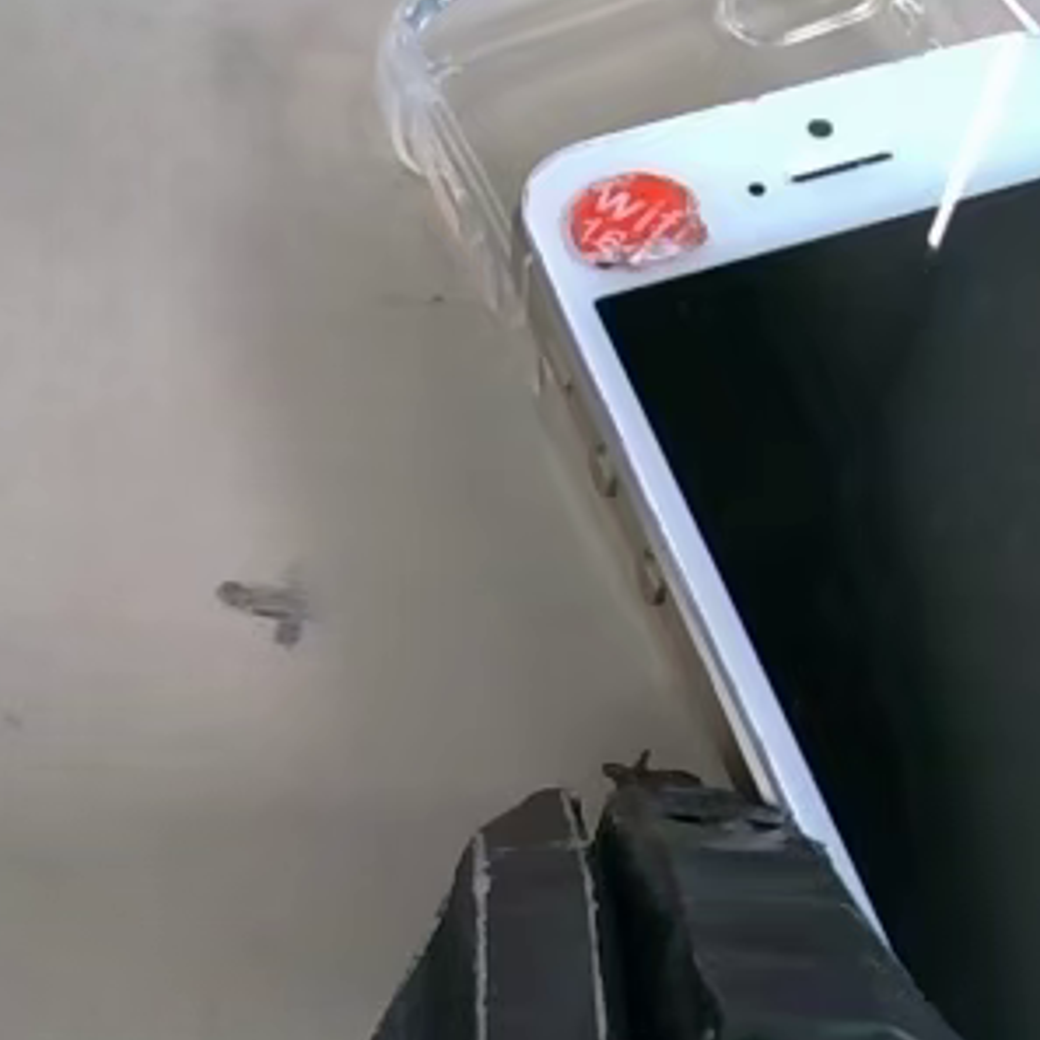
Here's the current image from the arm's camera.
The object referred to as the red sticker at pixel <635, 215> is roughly 1.1 cm long.
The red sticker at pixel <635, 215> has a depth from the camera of 11.4 cm.
